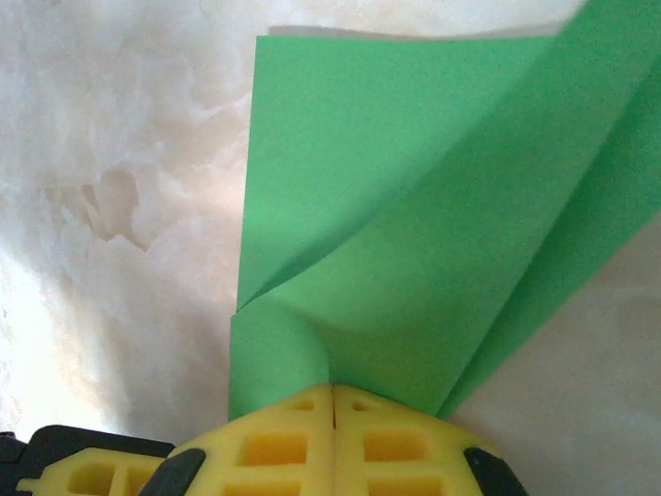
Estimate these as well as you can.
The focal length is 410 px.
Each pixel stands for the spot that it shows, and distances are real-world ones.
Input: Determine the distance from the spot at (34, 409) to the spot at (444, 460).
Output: around 0.259 metres
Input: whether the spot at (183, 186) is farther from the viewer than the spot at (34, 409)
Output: no
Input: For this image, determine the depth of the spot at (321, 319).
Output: around 0.091 metres
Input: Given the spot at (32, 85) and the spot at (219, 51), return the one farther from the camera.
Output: the spot at (32, 85)
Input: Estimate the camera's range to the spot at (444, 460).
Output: around 0.061 metres
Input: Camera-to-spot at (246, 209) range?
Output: around 0.102 metres
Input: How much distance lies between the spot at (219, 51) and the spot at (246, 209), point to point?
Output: around 0.040 metres
